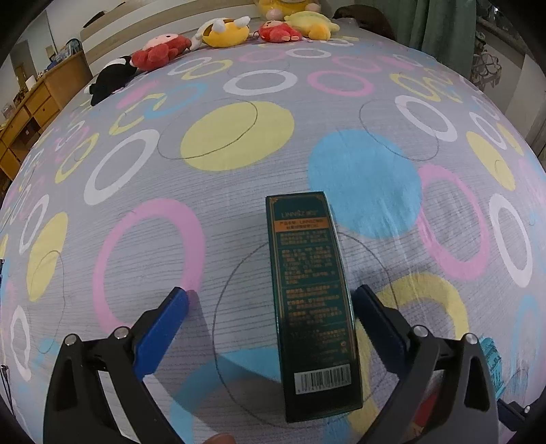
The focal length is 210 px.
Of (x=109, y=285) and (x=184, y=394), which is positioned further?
(x=109, y=285)

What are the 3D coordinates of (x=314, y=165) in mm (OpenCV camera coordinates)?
(33, -48, 150)

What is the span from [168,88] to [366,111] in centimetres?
32.2

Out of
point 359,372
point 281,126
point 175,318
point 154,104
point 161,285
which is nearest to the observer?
point 359,372

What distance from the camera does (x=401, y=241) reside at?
11.7 cm

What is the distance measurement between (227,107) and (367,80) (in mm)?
225

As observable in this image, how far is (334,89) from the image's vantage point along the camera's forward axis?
0.217 metres

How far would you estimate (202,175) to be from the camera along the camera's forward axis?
153 millimetres

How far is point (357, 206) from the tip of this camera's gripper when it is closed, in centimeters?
7.7

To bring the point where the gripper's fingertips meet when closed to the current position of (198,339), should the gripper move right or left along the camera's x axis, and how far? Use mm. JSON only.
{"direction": "left", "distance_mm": 39}

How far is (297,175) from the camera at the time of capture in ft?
0.478

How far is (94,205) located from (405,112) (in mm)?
370

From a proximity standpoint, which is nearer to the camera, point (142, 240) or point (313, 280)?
point (313, 280)

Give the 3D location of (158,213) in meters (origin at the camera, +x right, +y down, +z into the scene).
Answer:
(-0.083, -0.012, 0.138)

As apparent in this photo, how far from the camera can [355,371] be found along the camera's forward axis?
0.070 metres

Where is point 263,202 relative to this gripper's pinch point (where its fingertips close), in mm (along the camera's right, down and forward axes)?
(-4, -53, 6)

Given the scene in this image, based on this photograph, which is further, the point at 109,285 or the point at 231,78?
the point at 231,78

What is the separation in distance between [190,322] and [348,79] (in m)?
0.347

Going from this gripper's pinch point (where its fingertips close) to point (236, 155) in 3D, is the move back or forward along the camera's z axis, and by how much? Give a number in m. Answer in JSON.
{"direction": "forward", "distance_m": 0.030}

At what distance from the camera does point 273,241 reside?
10.4 cm

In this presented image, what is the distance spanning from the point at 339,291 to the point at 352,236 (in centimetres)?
4.4

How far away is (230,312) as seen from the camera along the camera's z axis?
0.104 m

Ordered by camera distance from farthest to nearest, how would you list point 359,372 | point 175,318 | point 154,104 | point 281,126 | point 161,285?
point 154,104
point 281,126
point 161,285
point 175,318
point 359,372

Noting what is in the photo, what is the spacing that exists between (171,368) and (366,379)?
106mm

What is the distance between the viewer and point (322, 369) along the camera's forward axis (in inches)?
2.85

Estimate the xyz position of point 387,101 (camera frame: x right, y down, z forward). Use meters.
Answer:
(0.153, -0.167, 0.204)

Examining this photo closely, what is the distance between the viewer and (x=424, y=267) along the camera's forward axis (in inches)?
4.22
